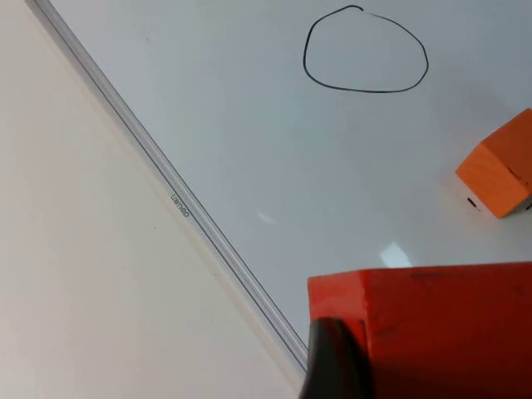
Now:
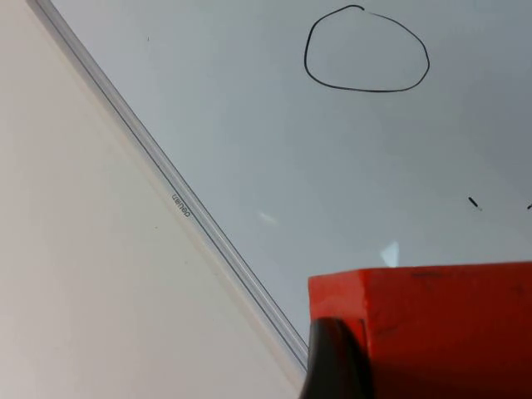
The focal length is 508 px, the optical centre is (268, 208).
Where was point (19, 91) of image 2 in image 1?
[19, 92]
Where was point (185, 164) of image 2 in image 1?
[185, 165]
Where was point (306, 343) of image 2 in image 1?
[305, 344]
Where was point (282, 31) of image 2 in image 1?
[281, 31]
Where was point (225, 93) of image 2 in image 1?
[224, 94]
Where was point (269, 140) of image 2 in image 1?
[268, 140]
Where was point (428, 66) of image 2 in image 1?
[427, 68]
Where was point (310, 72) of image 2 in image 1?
[309, 73]
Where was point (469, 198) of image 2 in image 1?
[467, 198]
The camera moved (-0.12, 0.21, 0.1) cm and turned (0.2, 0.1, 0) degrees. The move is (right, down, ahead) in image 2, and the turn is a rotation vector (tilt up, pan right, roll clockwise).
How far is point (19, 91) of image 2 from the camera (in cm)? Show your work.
Same point in image 1: (19, 92)
Lens distortion: small
With the camera's turn undone = (19, 92) rotated by (-0.2, -0.1, 0) degrees = (18, 94)
Disparity in y = 94 − 91 = 3 px, too small to triangulate
Estimated depth ≈ 44.0 cm
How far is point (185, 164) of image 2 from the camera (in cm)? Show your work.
Same point in image 1: (185, 165)
Lens distortion: small
With the camera's turn undone = (185, 165) rotated by (-0.2, -0.1, 0) degrees = (184, 167)
Disparity in y = 167 − 164 = 3 px, too small to triangulate
Estimated depth ≈ 41.2 cm
